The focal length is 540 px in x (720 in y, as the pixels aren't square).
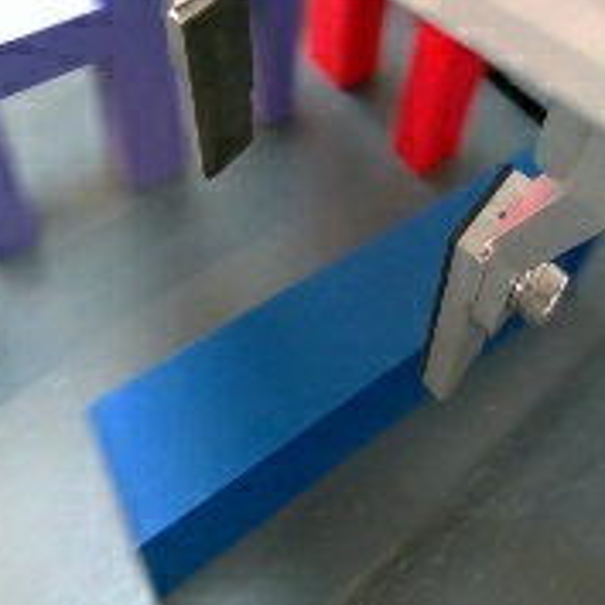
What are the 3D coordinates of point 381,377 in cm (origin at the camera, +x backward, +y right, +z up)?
(-16.9, 2.5, -1.8)

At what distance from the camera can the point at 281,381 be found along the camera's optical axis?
16.4cm

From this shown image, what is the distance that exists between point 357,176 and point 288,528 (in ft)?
0.463

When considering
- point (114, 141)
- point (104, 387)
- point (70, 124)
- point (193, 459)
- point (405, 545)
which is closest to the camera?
point (193, 459)

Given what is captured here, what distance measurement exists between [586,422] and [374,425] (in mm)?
73

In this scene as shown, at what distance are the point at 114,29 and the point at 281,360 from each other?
0.118 meters

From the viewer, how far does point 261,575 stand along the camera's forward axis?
0.171m

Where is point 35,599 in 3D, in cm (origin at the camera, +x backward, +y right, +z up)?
(-16.1, -8.4, -7.0)

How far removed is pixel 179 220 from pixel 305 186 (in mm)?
62

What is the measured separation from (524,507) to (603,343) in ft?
0.317

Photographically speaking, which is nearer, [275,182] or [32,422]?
[32,422]

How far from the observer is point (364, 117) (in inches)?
11.46

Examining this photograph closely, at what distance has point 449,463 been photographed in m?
0.196

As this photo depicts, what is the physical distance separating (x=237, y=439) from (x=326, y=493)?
48 millimetres

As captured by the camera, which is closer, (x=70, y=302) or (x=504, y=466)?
(x=504, y=466)

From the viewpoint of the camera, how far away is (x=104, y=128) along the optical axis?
25.4 cm

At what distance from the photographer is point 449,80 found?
0.242 m

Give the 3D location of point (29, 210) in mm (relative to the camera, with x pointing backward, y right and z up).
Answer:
(-222, -114, 29)

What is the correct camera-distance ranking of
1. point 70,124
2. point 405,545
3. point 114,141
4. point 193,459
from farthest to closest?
point 70,124 > point 114,141 > point 405,545 > point 193,459

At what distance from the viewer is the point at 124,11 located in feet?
0.672

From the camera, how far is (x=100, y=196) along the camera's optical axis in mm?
248

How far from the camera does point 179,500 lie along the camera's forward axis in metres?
0.143
